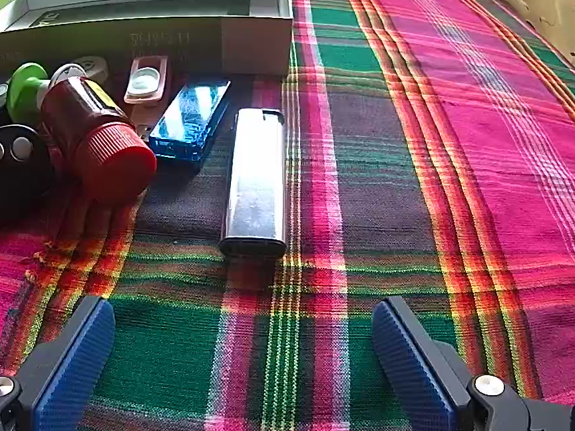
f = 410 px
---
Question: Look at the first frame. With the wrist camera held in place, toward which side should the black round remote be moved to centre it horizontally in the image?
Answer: right

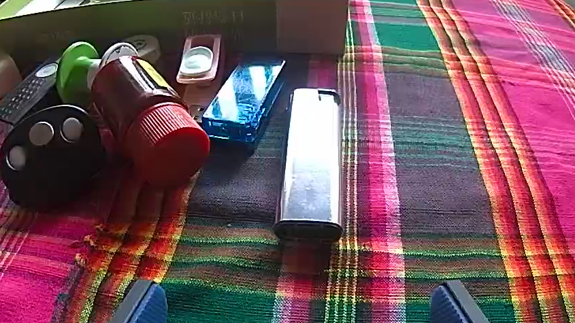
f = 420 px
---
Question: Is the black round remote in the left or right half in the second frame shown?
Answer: left

